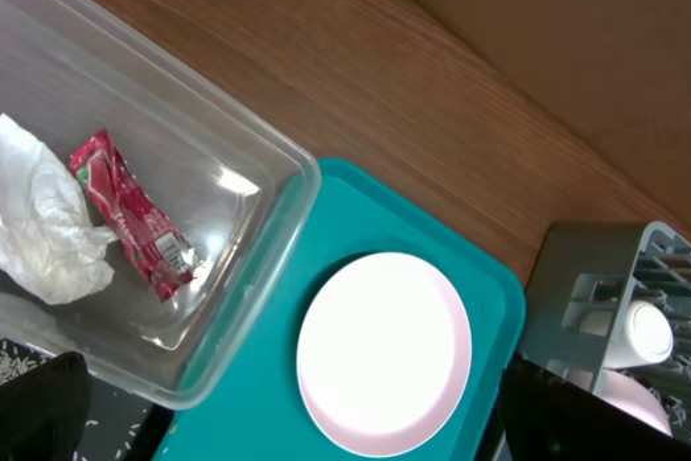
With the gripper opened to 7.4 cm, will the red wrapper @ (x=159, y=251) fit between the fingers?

Yep.

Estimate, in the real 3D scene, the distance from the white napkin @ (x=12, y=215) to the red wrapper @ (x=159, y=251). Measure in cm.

9.8 cm.

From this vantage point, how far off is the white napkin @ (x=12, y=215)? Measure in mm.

285 mm.

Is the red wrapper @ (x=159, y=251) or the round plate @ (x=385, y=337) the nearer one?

The red wrapper.

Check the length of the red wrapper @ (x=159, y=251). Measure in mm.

127 mm.

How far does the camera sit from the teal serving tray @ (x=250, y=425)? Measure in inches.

14.5 in.

